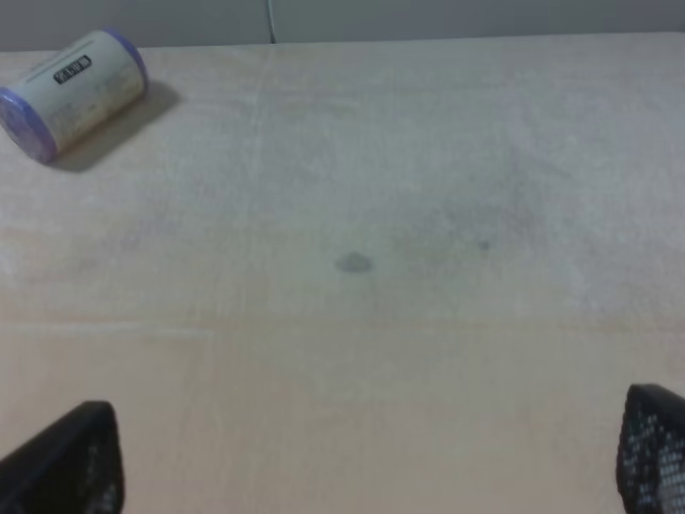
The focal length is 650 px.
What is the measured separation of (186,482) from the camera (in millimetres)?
372

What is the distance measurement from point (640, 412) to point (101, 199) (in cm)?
48.6

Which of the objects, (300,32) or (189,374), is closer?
(189,374)

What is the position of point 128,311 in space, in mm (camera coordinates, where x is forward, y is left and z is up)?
(451, 148, -37)

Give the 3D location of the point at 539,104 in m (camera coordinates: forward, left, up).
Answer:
(0.596, -0.177, 0.139)

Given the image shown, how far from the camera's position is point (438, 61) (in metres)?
0.644

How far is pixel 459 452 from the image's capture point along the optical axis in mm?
379

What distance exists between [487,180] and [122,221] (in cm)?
29.1

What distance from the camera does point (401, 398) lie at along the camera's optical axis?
40.2 centimetres

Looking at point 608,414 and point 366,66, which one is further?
point 366,66

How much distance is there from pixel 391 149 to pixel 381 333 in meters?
0.191

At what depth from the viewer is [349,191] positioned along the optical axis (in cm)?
52.5

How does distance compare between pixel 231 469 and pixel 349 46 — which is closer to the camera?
pixel 231 469

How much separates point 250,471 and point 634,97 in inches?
18.59

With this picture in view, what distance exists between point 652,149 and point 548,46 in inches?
6.67

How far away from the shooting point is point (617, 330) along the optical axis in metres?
0.430

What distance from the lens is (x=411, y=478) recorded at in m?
0.370

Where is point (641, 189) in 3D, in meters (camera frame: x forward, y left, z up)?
(0.520, -0.234, 0.054)

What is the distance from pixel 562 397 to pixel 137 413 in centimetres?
25.8

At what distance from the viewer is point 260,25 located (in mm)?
659

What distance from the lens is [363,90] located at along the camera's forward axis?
2.019ft
